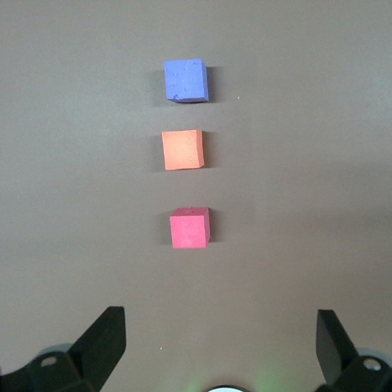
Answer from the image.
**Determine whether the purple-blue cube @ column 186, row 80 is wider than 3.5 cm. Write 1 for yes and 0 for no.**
1

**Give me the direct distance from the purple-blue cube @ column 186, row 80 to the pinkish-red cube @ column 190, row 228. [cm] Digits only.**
24.4

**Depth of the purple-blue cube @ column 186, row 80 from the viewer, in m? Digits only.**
0.516

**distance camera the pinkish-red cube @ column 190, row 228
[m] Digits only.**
0.568

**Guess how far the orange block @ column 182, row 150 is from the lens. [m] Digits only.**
0.538

